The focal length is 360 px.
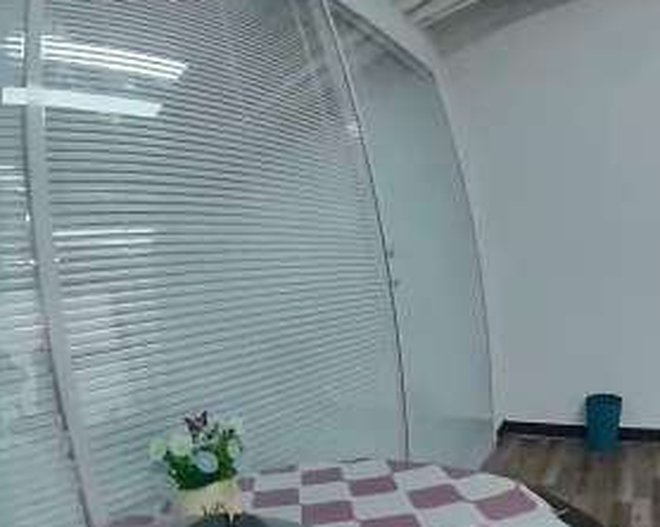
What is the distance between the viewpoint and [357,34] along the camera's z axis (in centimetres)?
161.6

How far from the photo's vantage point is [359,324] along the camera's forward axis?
1149 millimetres

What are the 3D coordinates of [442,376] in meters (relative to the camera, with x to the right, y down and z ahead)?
(0.514, 0.480, 1.554)

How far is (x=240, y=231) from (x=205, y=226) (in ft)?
0.324

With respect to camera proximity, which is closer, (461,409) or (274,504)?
(274,504)

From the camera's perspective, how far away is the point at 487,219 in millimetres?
2266

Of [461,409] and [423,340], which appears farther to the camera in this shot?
[461,409]

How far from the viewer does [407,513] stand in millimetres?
461

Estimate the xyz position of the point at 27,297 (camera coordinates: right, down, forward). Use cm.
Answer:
(-50.9, 3.5, 47.5)

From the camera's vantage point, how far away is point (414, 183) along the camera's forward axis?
1650 millimetres

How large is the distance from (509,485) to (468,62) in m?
2.615

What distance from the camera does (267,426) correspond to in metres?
0.795

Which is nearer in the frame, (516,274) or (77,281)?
(77,281)

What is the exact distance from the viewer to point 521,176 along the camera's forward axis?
2.179 meters

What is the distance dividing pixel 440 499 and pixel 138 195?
2.591 feet

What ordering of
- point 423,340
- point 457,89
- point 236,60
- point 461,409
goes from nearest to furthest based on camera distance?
point 236,60 < point 423,340 < point 461,409 < point 457,89

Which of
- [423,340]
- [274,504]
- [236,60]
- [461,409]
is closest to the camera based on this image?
[274,504]

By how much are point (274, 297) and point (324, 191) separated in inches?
16.26

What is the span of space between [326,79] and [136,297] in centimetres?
107.1

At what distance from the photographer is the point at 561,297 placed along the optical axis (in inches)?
79.57

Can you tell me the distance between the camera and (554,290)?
6.704 ft

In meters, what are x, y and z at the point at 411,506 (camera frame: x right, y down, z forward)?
(0.144, 0.363, 0.479)

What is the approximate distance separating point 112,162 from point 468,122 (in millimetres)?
2280
